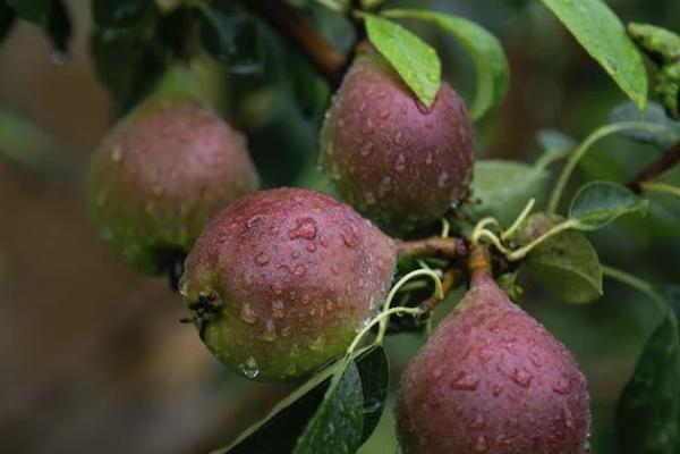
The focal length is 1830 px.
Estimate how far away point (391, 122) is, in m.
0.525
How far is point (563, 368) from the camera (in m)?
0.472
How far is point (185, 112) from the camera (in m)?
0.598
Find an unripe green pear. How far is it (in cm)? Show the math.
Location: (285, 282)
Edges: (196, 322), (387, 236)
Apparent size = sqrt((387 - 196)^2 + (322 - 236)^2) = 209 px
Physical size: about 5.5 cm
Distance from the camera = focal length * physical size / apparent size = 1830 * 5.5 / 209 = 48.2 cm
